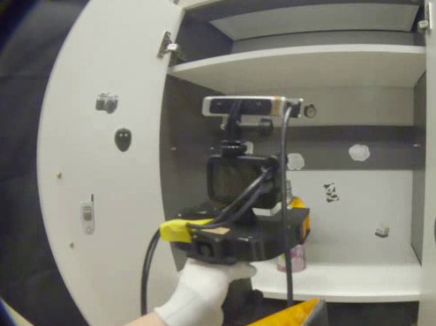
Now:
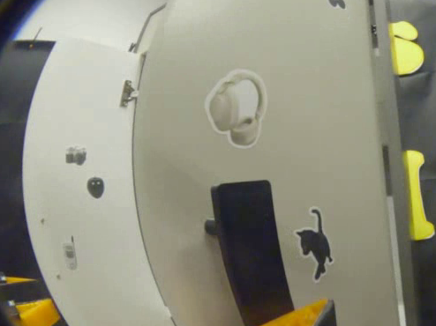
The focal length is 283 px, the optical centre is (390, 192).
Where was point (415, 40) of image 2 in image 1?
hidden
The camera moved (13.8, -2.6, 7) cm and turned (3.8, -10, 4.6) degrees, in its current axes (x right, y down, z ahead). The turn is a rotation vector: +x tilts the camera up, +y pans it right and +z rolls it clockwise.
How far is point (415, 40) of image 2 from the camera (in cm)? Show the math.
In image 1: hidden, so can't triangulate
Depth by eye ≈ 83.2 cm
